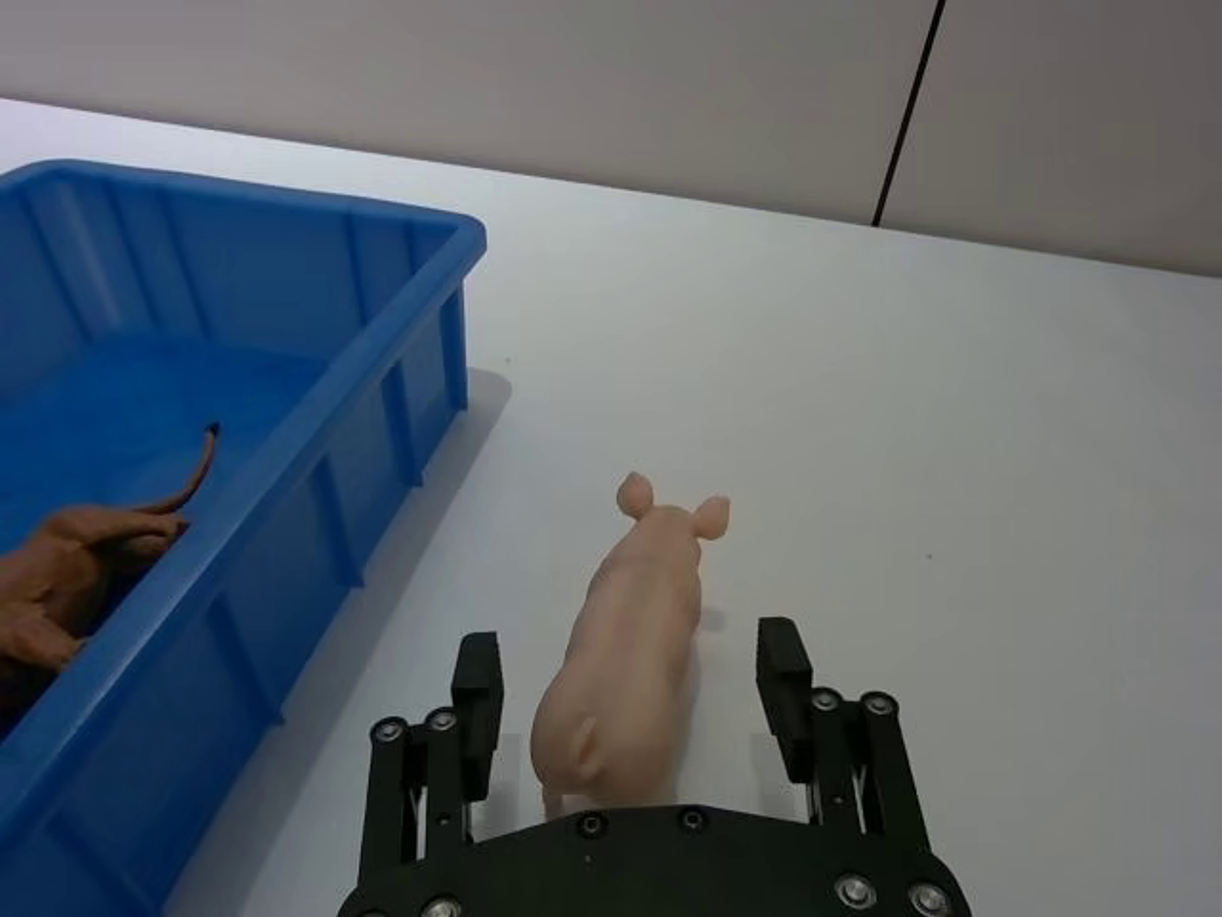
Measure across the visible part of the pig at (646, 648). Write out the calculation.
True size ≈ 2.9 cm
Opposite edges: (572, 633), (693, 658)
Size in pixels = √((693 − 572)² + (658 − 633)²) = 124 px
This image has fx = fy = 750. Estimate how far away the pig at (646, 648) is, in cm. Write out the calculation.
Distance = focal length × true size ÷ size in pixels = 750 × 2.9 ÷ 124 = 17.5 cm
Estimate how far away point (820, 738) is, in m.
0.142
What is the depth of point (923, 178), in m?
0.448
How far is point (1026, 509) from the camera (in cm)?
27.2
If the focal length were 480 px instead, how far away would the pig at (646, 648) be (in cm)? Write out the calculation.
Distance = focal length × true size ÷ size in pixels = 480 × 2.9 ÷ 124 = 11.2 cm
